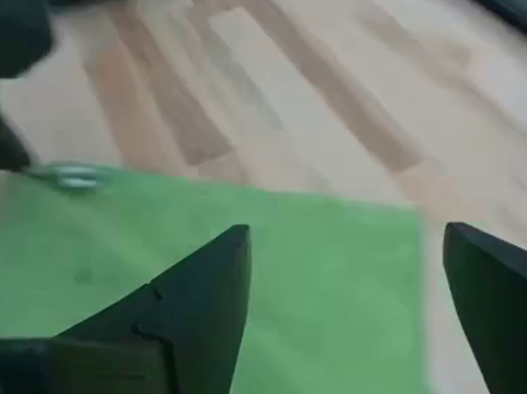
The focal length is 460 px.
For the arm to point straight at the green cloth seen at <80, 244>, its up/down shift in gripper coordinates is 111mm down.
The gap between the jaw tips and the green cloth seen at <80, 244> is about 270mm.
